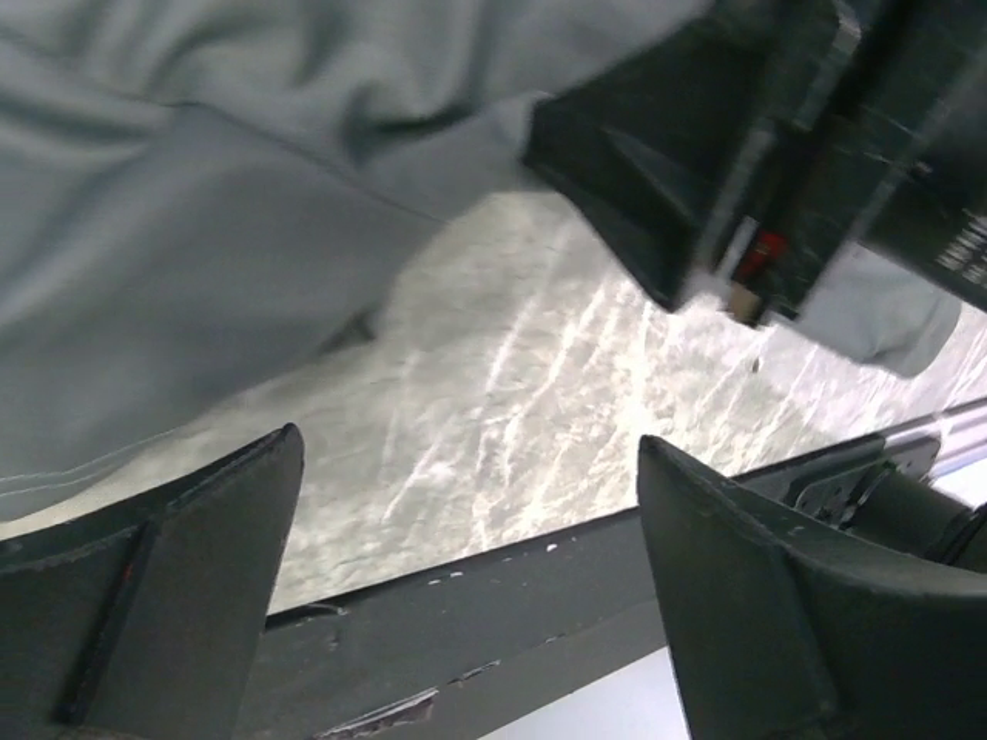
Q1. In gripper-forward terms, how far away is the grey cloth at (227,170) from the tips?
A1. 6.2 cm

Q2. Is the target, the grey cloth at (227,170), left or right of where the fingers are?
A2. Left

